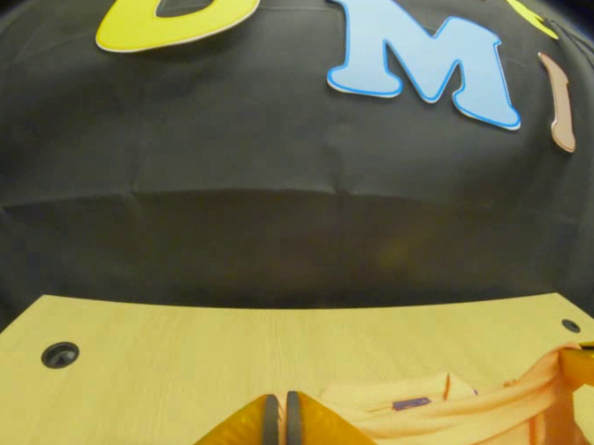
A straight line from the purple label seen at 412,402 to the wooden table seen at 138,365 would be 296 mm long.
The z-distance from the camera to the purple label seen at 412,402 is 209 mm.
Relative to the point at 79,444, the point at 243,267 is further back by 330 mm.
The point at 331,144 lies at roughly 428 mm from the camera.
